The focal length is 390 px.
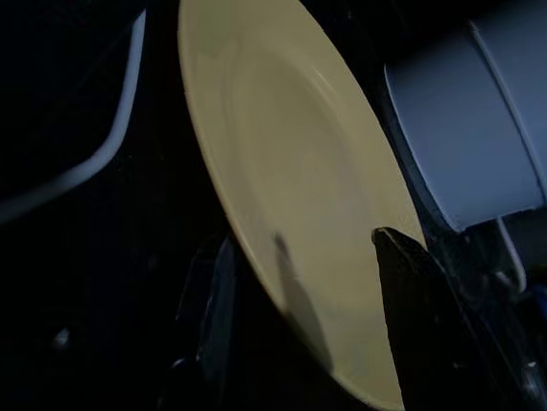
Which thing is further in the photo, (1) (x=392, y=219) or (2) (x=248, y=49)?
(1) (x=392, y=219)

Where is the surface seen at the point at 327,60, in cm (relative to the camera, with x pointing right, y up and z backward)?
(3.4, 9.1, -24.1)

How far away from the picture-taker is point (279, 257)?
0.126 meters

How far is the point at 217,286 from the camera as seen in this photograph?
8.1 centimetres

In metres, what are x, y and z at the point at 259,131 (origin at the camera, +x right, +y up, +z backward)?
(-0.006, 0.032, -0.169)

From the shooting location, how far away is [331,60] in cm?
24.3

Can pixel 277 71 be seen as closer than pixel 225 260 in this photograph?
No

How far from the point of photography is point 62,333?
0.274 feet

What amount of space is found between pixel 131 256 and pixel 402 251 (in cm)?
6.7

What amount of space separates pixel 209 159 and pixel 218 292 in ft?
0.117

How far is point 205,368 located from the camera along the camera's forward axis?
0.068 m

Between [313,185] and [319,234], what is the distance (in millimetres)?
28

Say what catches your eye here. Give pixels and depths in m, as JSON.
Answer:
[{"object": "plate", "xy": [285, 161], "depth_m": 0.178}]

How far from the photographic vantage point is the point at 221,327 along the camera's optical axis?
0.079 m

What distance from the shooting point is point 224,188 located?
0.331 ft

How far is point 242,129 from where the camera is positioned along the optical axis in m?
0.155

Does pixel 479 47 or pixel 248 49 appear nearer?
pixel 248 49

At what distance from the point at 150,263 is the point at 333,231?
105mm
